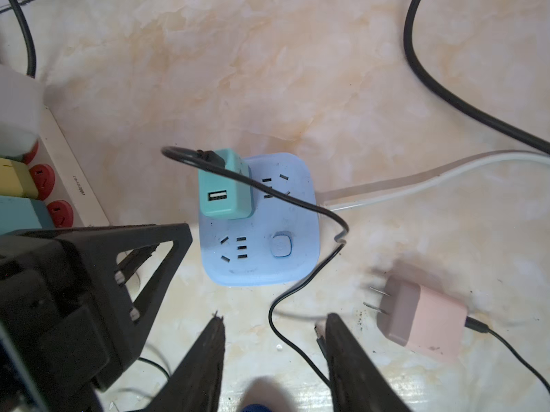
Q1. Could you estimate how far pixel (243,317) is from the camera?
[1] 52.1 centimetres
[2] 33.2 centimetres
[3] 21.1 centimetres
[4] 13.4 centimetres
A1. [3]

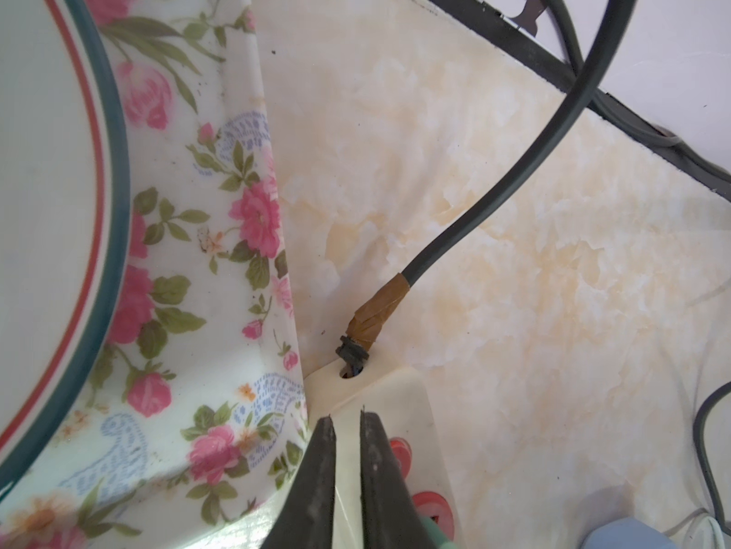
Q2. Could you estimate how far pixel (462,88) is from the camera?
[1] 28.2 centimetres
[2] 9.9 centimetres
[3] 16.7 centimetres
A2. [3]

